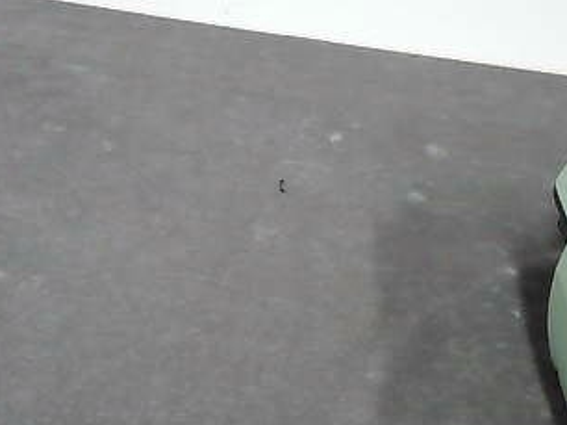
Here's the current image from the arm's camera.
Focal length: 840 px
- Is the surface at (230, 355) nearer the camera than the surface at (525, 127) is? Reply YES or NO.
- YES.
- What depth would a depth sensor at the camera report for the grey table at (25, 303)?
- I'd say 13.5 inches.
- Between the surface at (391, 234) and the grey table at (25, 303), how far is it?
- They're about 7.4 inches apart.
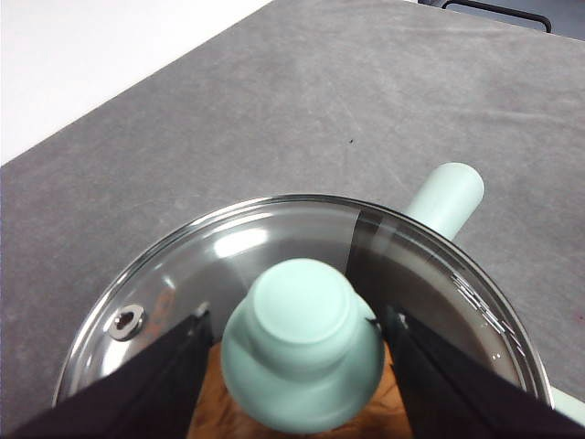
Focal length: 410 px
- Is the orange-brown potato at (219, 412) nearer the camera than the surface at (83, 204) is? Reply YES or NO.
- YES.
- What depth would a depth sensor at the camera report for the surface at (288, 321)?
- I'd say 4.2 inches.
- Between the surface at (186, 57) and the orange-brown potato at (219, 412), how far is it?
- They're about 21.0 inches apart.
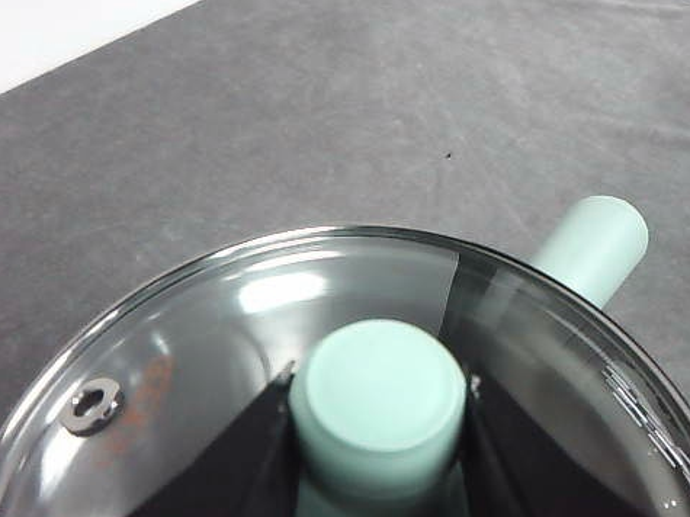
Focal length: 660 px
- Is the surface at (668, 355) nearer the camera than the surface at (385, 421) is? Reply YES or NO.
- NO.
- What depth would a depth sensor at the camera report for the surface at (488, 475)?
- I'd say 3.5 inches.
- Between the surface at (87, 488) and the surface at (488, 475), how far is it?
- They're about 4.4 inches apart.
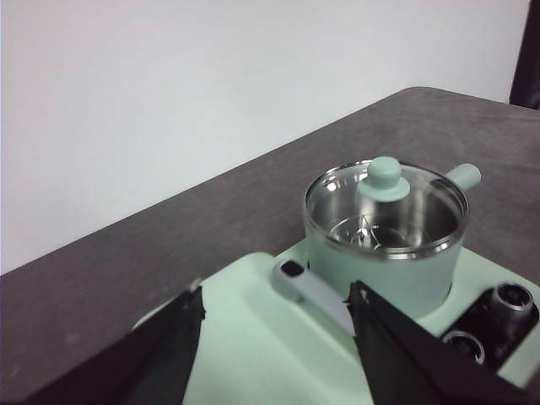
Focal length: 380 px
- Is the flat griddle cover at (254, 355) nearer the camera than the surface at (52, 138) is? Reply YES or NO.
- YES.
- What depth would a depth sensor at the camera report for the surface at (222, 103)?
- I'd say 27.6 inches.
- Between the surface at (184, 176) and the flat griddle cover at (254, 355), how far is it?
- They're about 17.8 inches apart.
